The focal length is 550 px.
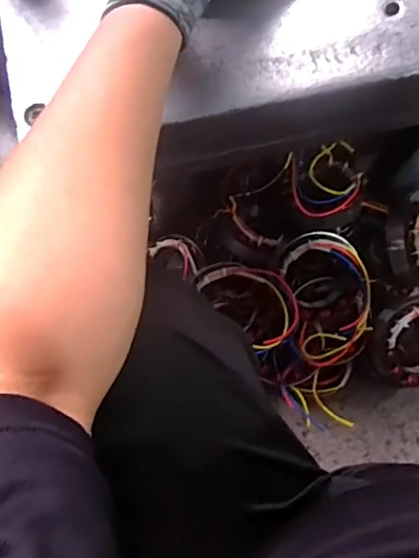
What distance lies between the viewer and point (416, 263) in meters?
0.703

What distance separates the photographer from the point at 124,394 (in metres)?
0.339

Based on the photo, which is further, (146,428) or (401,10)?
(401,10)

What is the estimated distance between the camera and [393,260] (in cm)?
71.1

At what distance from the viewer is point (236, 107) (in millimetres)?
461

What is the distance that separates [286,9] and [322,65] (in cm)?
6.3

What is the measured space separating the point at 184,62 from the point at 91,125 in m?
0.198

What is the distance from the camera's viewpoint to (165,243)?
2.607ft

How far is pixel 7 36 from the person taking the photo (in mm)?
472

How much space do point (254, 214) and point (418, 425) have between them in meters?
0.406

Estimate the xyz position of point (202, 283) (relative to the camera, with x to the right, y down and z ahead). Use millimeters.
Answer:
(-10, 6, 711)

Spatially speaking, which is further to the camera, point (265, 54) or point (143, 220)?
point (265, 54)

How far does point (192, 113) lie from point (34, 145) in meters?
0.188

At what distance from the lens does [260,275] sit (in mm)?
703

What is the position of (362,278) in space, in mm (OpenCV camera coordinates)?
(195, -1, 698)

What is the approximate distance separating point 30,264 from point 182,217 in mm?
591

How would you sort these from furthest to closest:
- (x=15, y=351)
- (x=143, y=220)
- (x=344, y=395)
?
1. (x=344, y=395)
2. (x=143, y=220)
3. (x=15, y=351)

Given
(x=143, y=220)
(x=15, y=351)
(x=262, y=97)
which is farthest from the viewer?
(x=262, y=97)

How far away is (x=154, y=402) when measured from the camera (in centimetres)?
35.2

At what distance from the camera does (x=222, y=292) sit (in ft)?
2.594

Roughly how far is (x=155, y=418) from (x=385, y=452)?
0.597 meters

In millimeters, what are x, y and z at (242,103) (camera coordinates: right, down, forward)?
(28, -150, 461)

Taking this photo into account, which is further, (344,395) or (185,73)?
(344,395)
